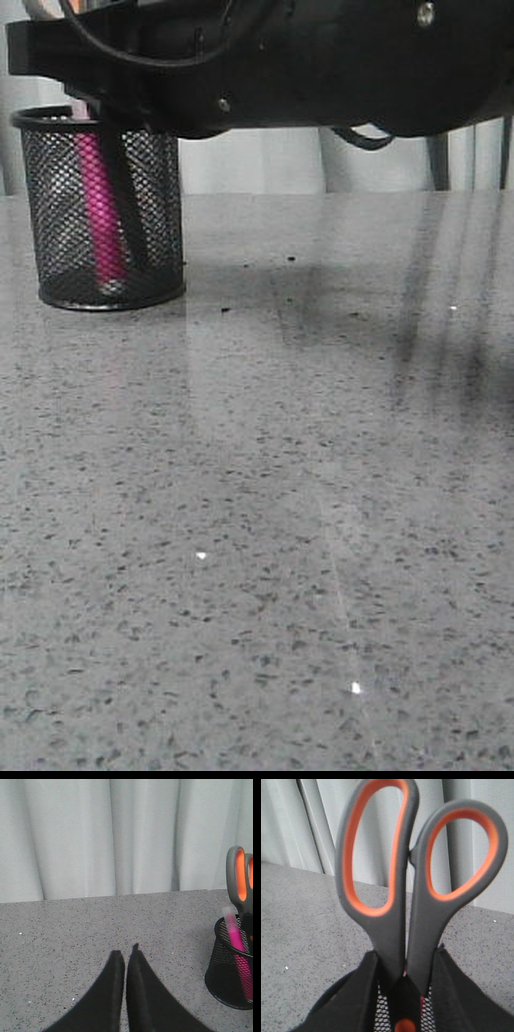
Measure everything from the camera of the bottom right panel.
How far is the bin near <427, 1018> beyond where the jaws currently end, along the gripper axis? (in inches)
0.3 in

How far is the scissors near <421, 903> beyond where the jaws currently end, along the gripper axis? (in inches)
0.4 in

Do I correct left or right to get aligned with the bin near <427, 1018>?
right

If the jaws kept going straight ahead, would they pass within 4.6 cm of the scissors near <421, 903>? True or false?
true

